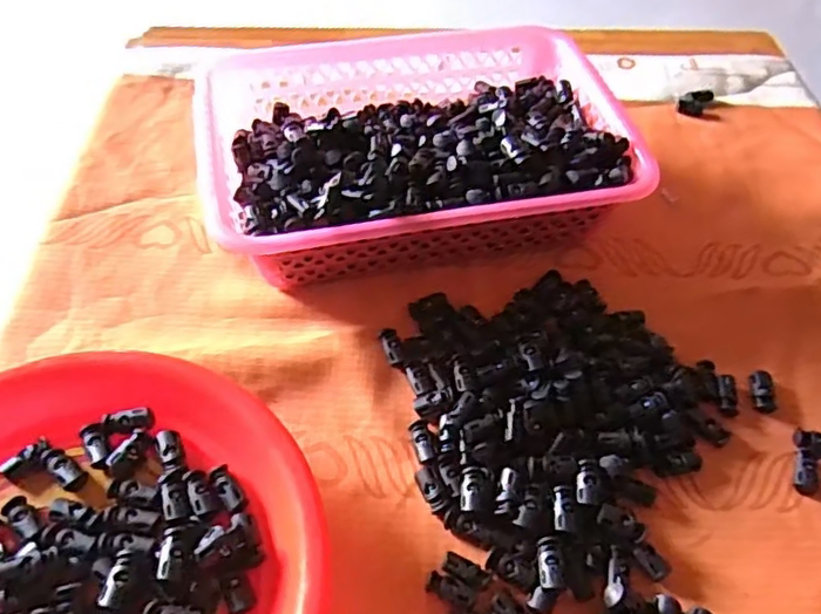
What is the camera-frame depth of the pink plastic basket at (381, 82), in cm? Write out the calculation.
Edges: (196, 181), (624, 108)
Real size parallel to the image plane ≈ 33.0 cm
Size in pixels = √((624 − 196)² + (181 − 108)²) = 434 px
Focal length ≈ 680 px
Depth = focal length × real size ÷ size in pixels = 680 × 33.0 ÷ 434 = 51.7 cm
